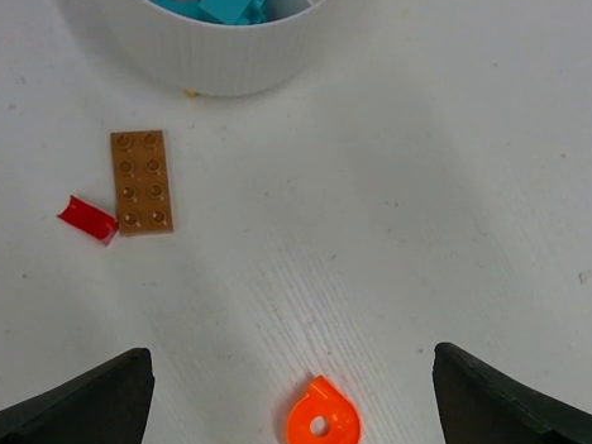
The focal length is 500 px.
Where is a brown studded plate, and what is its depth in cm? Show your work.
Pixel: (139, 156)
Edges: (137, 131), (146, 233)
Apparent size = √((146 - 137)² + (233 - 131)²) = 102 px
Real size ≈ 6.4 cm
Distance = focal length × real size / apparent size = 500 × 6.4 / 102 = 31.4 cm
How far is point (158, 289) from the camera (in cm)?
30.9
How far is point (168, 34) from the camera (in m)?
0.244
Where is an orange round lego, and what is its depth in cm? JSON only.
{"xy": [323, 421], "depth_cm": 31.4}
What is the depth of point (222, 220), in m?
0.321
